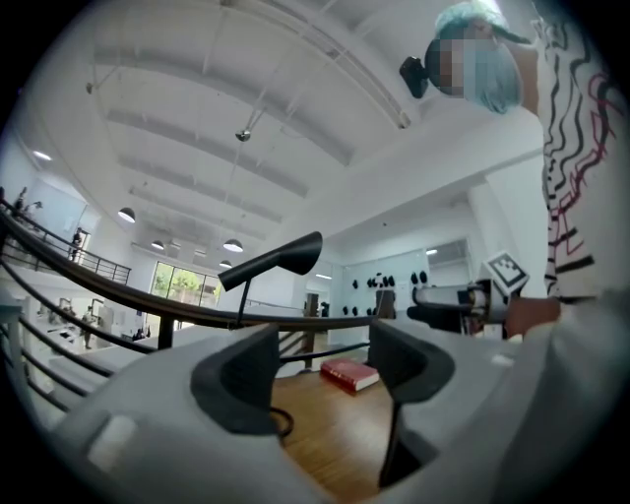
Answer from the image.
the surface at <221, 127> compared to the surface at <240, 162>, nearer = the surface at <221, 127>
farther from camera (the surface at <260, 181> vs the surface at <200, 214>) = the surface at <200, 214>
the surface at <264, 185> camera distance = 11.9 feet
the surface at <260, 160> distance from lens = 9.7 feet
